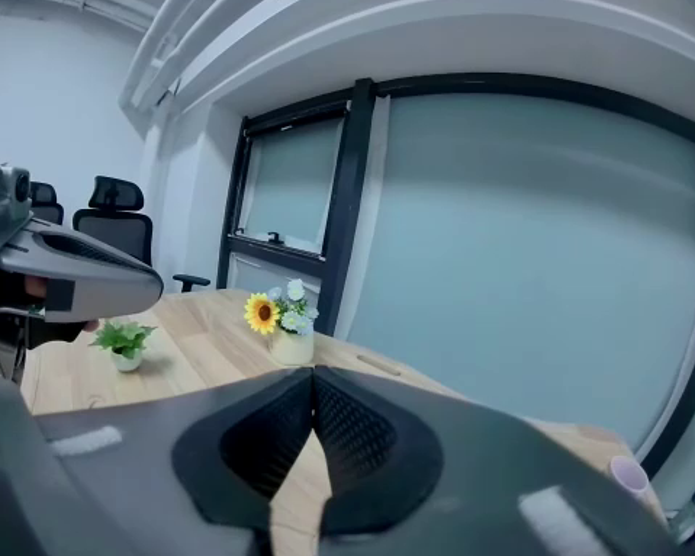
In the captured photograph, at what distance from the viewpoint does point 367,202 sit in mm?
926

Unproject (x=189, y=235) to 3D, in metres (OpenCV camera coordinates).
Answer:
(-0.971, -0.250, 1.122)

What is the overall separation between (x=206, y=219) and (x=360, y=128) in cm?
107.5

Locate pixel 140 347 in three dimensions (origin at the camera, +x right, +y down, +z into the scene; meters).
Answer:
(-0.349, 0.130, 0.272)

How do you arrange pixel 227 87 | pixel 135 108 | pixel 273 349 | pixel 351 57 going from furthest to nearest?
pixel 135 108 → pixel 227 87 → pixel 351 57 → pixel 273 349

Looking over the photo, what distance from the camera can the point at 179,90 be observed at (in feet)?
3.37

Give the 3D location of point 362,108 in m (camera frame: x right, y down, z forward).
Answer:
(0.085, -0.731, 0.800)

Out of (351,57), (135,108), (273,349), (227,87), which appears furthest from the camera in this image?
(135,108)

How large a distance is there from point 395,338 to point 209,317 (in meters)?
0.72

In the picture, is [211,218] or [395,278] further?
[211,218]

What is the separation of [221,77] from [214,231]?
1052 mm

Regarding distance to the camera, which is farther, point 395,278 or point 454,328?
point 395,278

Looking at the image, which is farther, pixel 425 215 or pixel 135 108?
pixel 135 108

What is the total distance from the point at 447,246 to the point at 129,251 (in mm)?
1550

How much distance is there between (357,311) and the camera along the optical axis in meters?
1.00

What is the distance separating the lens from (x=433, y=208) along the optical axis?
0.81 metres

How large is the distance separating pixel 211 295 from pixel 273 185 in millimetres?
799

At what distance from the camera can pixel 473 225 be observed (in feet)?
2.45

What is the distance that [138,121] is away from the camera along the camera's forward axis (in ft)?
3.78

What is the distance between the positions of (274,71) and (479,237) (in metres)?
1.13

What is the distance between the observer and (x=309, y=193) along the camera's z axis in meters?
1.08

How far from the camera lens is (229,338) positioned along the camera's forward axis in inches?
19.78

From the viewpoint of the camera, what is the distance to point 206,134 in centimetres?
100.5
